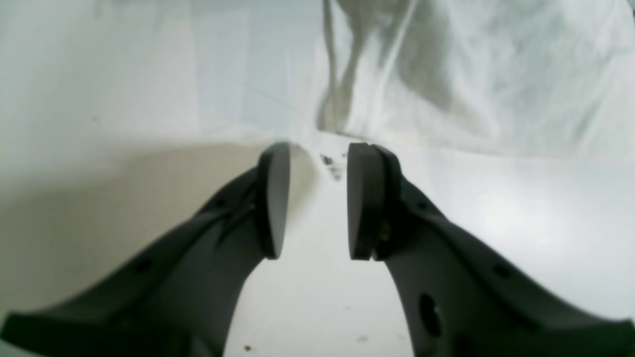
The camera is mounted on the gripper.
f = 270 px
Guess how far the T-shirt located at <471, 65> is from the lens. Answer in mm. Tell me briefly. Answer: Along the camera's viewing axis, the T-shirt located at <471, 65> is 153 millimetres out.
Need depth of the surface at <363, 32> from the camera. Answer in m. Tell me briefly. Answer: The estimated depth of the surface at <363, 32> from the camera is 0.144 metres.
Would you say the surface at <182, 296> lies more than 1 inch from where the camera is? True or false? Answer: True.
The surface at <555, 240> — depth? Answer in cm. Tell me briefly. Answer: Along the camera's viewing axis, the surface at <555, 240> is 15.8 centimetres out.
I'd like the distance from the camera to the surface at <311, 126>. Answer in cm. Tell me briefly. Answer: In this image, the depth of the surface at <311, 126> is roughly 13.8 centimetres.
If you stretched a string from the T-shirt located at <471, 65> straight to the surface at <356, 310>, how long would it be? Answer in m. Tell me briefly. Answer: The T-shirt located at <471, 65> and the surface at <356, 310> sit about 0.149 metres from each other.
